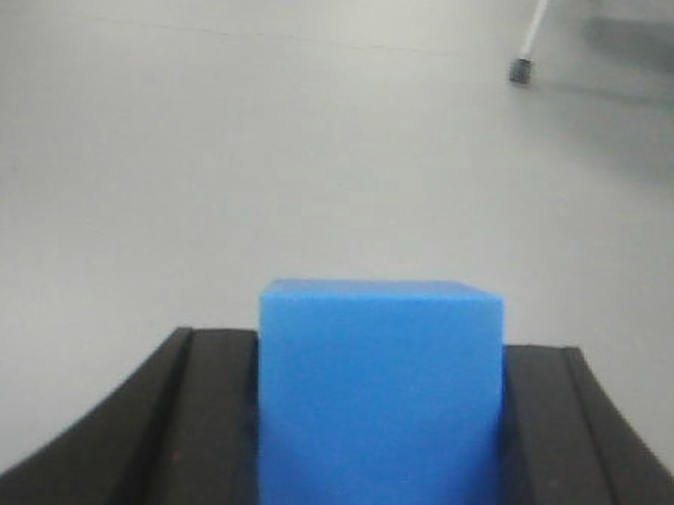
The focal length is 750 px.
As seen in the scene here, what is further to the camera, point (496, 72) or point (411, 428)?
point (496, 72)

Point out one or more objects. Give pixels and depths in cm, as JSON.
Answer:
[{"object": "plain blue block", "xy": [381, 408], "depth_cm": 12.9}]

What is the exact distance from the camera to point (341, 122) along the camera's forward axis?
1577 millimetres

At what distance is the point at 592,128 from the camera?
1.647 metres

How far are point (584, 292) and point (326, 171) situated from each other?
0.543m

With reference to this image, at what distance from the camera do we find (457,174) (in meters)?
1.521

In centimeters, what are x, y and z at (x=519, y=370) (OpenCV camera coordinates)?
(3.1, 2.0, 12.7)

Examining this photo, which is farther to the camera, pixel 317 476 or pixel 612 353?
pixel 612 353

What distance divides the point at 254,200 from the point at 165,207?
165 mm

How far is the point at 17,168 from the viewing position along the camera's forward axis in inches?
55.15

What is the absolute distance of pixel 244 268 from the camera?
4.361 ft

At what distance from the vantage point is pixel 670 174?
1581 mm

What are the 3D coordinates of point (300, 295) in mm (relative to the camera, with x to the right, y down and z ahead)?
(-6, 7, 125)

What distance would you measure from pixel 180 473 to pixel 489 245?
1.349 m

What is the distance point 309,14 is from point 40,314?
0.972m

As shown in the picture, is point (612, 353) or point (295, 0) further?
point (295, 0)

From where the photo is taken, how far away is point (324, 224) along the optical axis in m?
1.406

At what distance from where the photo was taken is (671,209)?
4.987ft
